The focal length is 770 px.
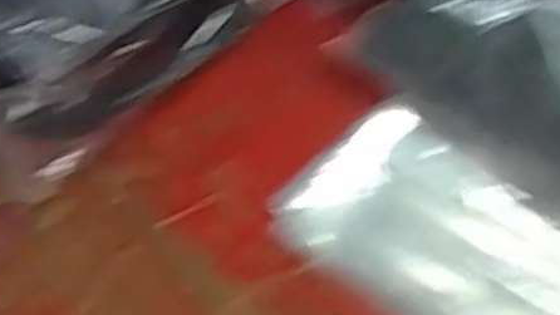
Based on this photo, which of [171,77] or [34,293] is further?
[171,77]

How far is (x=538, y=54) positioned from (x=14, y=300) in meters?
0.425

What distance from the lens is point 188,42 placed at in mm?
649

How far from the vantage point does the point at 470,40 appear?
609 millimetres

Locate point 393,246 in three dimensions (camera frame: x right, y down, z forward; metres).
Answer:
(0.083, 0.065, 0.559)

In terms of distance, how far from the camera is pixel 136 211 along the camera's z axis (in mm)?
590

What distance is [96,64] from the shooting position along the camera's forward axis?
0.625 meters

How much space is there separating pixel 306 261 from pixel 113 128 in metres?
0.186

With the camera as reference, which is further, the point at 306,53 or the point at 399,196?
the point at 306,53

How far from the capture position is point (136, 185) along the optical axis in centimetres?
60.0

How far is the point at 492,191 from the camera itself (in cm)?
58.8

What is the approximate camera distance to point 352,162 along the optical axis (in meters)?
0.597

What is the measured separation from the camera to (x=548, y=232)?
570mm

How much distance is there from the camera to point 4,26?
1.923 ft

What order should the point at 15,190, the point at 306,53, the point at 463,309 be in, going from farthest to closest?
the point at 306,53
the point at 15,190
the point at 463,309

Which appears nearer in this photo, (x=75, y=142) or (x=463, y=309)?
(x=463, y=309)

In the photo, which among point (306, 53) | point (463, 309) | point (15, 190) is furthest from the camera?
point (306, 53)

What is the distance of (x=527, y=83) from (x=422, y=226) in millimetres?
141

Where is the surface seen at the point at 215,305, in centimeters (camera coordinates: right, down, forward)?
(-4.4, 10.3, 53.9)

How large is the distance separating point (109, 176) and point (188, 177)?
58mm

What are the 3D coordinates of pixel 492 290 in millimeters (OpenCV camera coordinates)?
(154, 96, 542)

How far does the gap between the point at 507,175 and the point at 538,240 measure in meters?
0.058

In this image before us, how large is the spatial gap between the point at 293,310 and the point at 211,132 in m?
0.172
